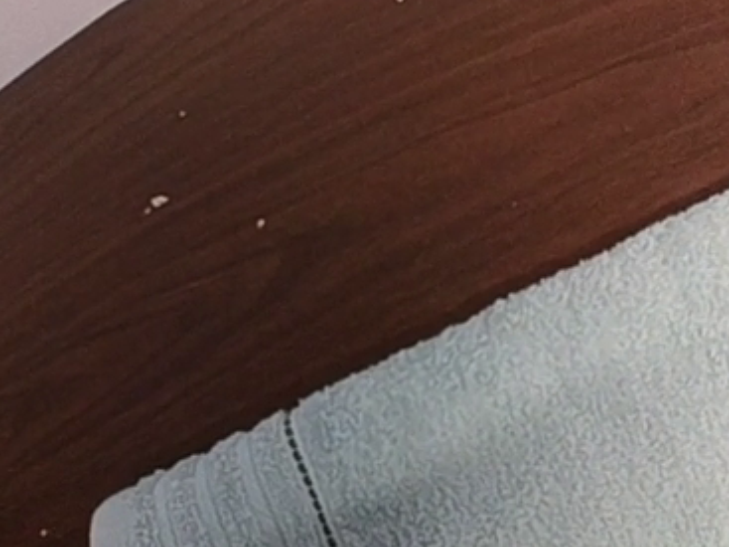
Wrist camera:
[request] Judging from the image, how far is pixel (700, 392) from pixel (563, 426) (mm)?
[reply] 40 millimetres
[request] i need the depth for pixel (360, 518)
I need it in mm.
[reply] 177 millimetres
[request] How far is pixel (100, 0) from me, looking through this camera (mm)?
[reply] 364 millimetres
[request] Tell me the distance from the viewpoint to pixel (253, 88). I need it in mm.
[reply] 287 millimetres
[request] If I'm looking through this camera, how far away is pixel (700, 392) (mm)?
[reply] 166 millimetres
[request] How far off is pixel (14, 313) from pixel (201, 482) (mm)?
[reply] 147 millimetres
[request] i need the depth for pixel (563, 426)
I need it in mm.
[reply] 177 millimetres
